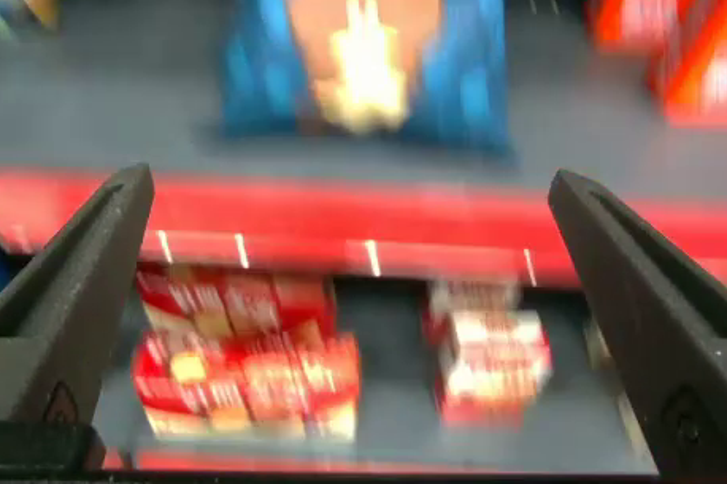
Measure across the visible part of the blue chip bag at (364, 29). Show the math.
Actual size ≈ 14.9 cm
Opposite edges: (235, 29), (504, 31)
Size in pixels = √((504 - 235)² + (31 - 29)²) = 269 px
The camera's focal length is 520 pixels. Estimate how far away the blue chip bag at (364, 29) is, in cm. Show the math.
Depth = focal length × actual size / size in pixels = 520 × 14.9 / 269 = 28.8 cm
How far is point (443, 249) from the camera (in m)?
0.314
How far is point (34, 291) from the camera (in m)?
0.083
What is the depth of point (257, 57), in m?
0.279
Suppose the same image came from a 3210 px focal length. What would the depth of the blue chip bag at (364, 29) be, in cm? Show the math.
Depth = focal length × actual size / size in pixels = 3210 × 14.9 / 269 = 177.8 cm
